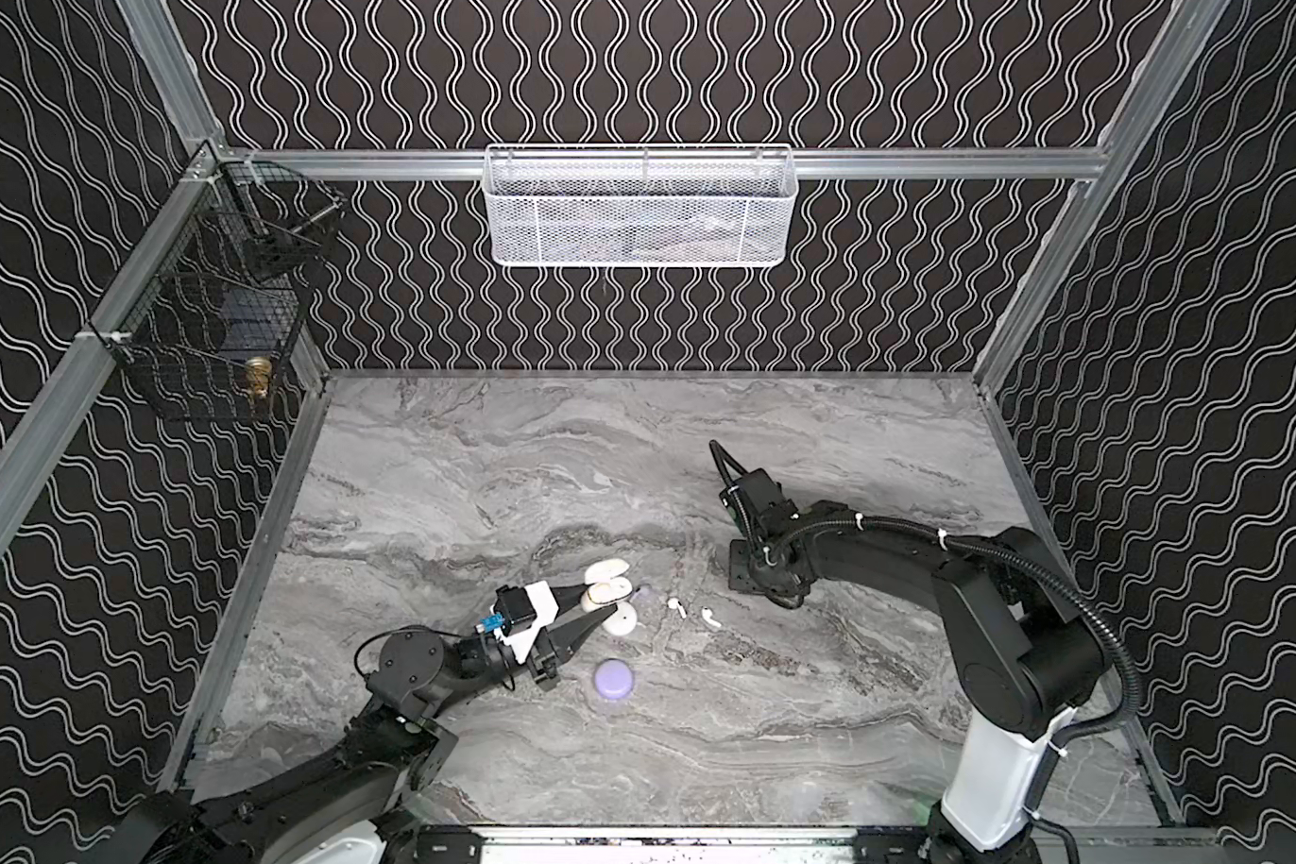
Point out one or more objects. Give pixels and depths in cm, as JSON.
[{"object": "purple round disc", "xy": [613, 678], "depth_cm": 88.5}, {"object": "brass fitting in basket", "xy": [257, 368], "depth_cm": 82.6}]
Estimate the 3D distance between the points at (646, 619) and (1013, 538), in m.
0.510
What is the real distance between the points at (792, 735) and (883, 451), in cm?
48.7
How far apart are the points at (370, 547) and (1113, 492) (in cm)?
102.5
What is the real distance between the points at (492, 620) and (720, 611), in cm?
43.9
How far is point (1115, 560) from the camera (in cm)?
93.5
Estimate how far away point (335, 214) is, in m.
0.930
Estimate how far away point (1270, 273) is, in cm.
72.0
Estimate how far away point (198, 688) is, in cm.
93.9
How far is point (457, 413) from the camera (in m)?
1.178
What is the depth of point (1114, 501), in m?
0.937
